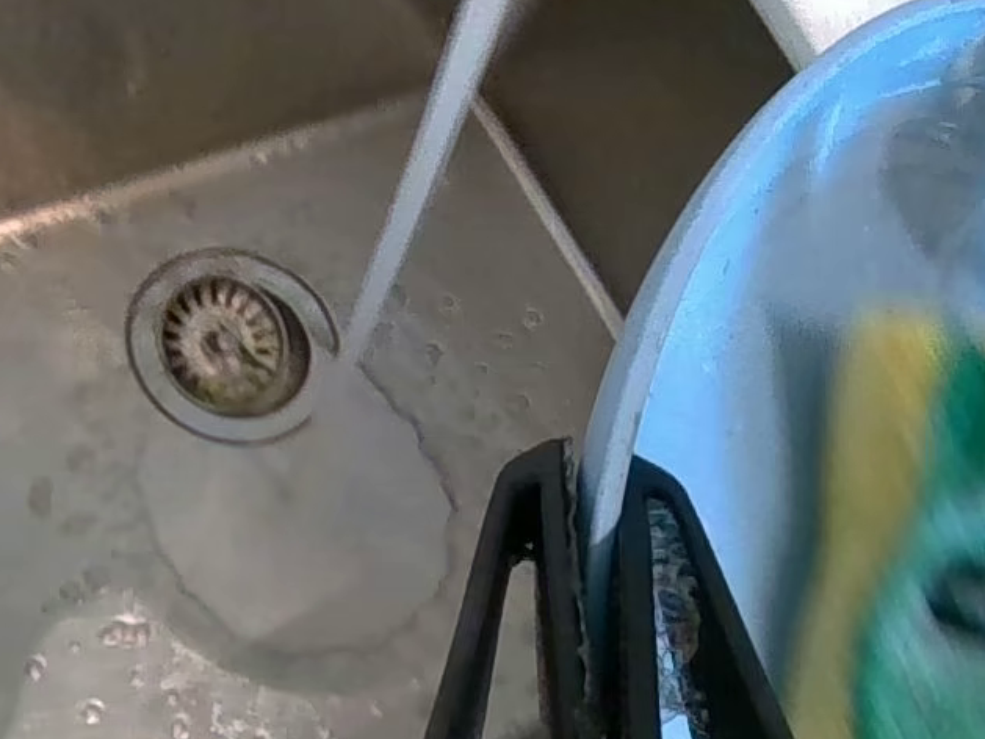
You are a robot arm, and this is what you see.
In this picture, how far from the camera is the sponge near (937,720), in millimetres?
approximately 182 millimetres

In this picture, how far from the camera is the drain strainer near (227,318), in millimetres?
approximately 550 millimetres

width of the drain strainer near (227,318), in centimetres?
approximately 9.9 centimetres

